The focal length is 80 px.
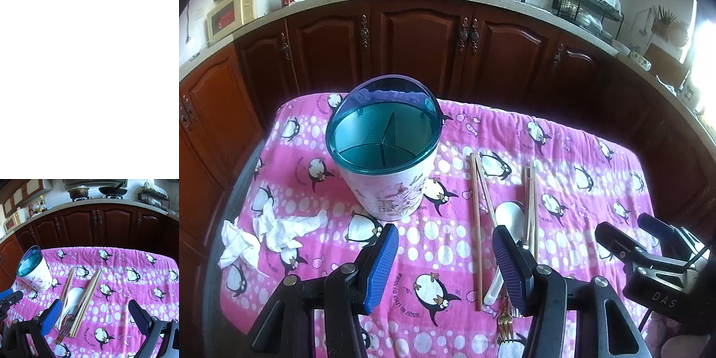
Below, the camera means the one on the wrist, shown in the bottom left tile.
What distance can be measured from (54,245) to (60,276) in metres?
0.81

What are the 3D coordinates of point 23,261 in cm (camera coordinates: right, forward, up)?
(-25.9, 26.0, 3.4)

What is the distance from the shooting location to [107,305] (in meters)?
0.22

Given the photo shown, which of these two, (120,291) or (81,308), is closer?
(81,308)

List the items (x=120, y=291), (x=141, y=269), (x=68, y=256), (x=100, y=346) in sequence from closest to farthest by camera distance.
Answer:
(x=100, y=346) < (x=120, y=291) < (x=141, y=269) < (x=68, y=256)

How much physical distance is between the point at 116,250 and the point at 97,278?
135 mm

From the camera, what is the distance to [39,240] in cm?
94.0

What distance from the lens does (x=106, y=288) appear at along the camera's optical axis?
0.26 meters

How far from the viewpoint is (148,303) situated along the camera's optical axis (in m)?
0.19

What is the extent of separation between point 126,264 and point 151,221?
0.78 m

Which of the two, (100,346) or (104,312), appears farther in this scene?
(104,312)

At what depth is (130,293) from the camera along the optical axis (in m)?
0.23

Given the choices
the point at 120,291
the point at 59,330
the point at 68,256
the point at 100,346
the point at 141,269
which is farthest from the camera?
the point at 68,256

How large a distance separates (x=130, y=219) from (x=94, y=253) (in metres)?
0.67

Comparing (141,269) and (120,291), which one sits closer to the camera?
(120,291)

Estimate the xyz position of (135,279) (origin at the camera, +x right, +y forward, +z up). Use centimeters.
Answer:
(16.2, 26.5, -3.4)

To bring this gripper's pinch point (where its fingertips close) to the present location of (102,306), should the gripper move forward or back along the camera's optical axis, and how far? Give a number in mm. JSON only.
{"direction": "forward", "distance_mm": 97}

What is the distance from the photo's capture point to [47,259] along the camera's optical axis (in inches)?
15.18

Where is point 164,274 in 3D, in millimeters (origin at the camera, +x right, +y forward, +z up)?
(292, 233, -12)

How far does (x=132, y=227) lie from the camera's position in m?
0.72

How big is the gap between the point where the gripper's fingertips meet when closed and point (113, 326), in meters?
0.12

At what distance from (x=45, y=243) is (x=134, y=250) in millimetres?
1043

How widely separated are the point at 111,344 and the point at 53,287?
268mm

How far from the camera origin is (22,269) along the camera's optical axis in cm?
24.8

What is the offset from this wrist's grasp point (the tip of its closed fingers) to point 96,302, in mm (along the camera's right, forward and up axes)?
(12, 109, -49)

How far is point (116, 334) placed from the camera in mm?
154

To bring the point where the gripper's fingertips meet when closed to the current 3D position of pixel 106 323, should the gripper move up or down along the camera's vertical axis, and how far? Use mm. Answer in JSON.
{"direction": "down", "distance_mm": 91}
